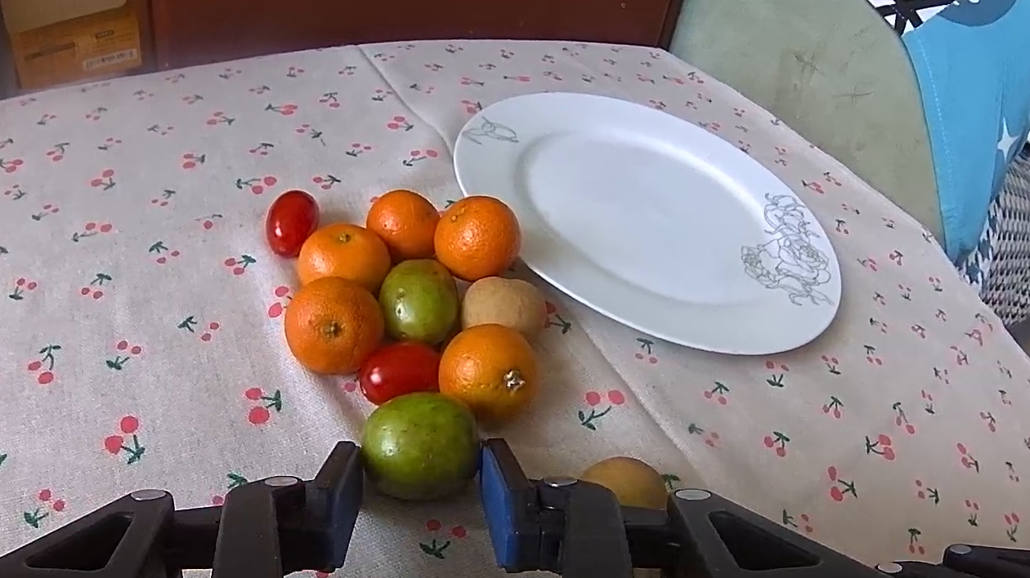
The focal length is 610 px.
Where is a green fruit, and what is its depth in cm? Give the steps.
Location: (418, 442)
Edge pixels: (417, 392), (422, 498)
Size in the image = sqrt((422 - 417)^2 + (498 - 392)^2) = 106 px
Real size: about 2.8 cm
Distance = focal length * real size / size in the image = 610 * 2.8 / 106 = 16.1 cm
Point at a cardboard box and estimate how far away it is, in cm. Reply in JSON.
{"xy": [68, 18], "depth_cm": 41.7}
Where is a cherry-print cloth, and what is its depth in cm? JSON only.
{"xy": [64, 335], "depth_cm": 19.1}
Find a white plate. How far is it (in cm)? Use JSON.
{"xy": [645, 217], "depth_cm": 27.7}
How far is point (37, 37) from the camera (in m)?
0.43
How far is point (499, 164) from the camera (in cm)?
28.0
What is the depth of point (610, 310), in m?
0.21
